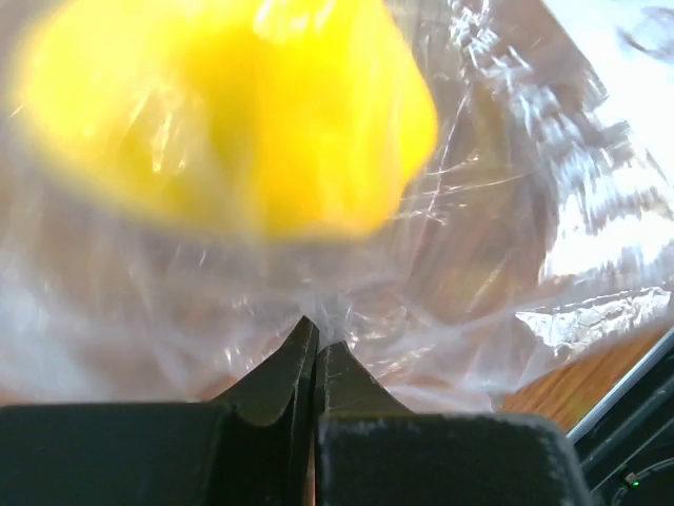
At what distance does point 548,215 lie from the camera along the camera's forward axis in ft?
0.547

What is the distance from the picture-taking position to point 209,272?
159 mm

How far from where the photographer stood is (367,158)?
0.140 m

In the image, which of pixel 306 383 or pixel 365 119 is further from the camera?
pixel 365 119

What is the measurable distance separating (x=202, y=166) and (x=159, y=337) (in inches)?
3.03

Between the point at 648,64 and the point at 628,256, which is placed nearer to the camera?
the point at 648,64

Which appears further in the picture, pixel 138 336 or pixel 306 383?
pixel 138 336

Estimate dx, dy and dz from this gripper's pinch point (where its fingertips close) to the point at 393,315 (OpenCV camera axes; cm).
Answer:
(3.0, 0.1, 3.1)

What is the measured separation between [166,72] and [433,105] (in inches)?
3.40

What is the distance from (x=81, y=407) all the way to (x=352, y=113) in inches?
4.56

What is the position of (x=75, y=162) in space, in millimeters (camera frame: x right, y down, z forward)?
(-88, -30, 132)

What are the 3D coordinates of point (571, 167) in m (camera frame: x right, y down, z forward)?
(0.089, -0.035, 0.159)

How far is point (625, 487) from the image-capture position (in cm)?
25.7

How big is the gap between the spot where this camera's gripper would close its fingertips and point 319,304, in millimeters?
17

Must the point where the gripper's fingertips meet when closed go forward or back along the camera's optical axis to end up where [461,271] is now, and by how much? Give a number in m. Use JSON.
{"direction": "forward", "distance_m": 0.027}

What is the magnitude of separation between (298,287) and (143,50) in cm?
9.5

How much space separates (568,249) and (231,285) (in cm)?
14.2

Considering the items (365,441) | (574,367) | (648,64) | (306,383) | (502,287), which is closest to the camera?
(365,441)

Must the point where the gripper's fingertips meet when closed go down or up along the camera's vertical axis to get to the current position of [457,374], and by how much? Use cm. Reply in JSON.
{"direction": "down", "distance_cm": 3.3}

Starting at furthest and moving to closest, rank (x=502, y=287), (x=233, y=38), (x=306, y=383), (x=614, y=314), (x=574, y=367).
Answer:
(x=574, y=367)
(x=614, y=314)
(x=502, y=287)
(x=233, y=38)
(x=306, y=383)

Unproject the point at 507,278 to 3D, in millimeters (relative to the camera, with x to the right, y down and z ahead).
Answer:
(71, 10, 177)

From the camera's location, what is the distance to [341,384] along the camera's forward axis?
0.085 m

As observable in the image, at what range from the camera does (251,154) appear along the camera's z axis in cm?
13.4

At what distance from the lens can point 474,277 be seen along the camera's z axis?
176 millimetres

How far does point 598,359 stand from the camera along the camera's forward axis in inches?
8.79

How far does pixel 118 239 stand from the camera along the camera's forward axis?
151 millimetres
